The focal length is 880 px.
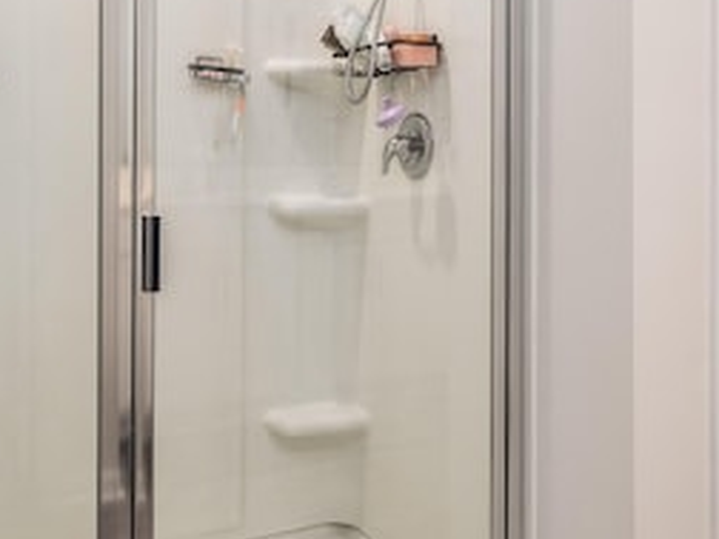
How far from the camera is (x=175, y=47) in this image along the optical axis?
5.64 feet

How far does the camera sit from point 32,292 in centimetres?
194

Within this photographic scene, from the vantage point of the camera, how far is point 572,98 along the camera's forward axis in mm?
1776

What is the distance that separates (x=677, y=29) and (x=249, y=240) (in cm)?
99

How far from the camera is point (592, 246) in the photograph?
1735mm

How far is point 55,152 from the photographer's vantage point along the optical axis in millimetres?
1815

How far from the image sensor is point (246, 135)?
6.32 feet

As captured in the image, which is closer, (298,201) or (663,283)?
(663,283)

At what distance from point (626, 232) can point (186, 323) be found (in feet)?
2.96

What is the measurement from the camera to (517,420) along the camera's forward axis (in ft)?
6.45

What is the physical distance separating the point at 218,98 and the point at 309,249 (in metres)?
0.46

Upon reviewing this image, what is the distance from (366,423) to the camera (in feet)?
7.30

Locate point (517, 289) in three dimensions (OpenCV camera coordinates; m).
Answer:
(0.35, 0.04, 1.95)

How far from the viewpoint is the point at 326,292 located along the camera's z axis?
2167mm

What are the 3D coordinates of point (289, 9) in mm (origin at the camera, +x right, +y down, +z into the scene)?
(-159, -601, 2023)

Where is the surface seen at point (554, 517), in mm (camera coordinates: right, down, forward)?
(418, 526, 1883)

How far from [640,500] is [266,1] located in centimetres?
131

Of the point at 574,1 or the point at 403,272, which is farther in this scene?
the point at 403,272

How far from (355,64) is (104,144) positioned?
2.34 feet

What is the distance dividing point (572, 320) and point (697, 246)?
29 cm

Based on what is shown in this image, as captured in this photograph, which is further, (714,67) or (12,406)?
(12,406)
